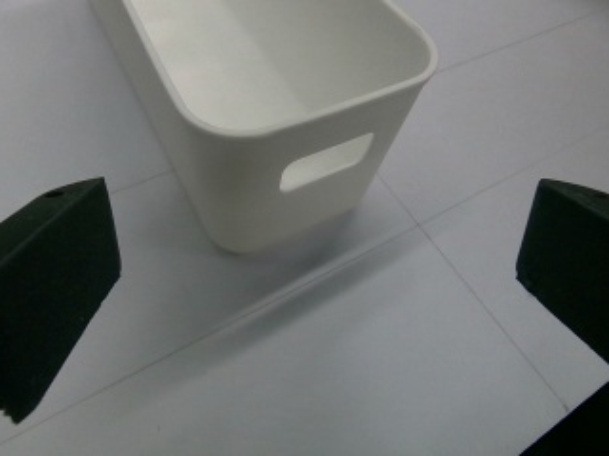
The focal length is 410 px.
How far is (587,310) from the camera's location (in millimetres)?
75

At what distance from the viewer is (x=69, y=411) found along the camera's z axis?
0.529ft

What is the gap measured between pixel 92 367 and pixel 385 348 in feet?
0.420

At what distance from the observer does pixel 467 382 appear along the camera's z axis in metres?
0.187

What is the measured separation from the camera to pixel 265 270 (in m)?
0.202

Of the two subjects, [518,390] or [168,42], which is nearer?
[518,390]

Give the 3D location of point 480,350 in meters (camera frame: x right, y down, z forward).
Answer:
(0.082, 0.058, 0.195)

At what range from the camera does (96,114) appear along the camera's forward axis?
23.9 centimetres

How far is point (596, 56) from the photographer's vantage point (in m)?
0.323

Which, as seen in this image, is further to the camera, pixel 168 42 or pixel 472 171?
pixel 168 42

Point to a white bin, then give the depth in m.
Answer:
(269, 105), 0.257 m

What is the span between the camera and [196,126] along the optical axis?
0.397 ft

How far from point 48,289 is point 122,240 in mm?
142

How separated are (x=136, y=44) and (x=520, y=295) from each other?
0.211 m

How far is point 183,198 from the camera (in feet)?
0.714

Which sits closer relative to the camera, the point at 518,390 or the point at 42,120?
the point at 518,390

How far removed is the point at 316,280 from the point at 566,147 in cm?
19.2

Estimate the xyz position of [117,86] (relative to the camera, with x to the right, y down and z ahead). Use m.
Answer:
(-0.117, -0.088, 0.253)
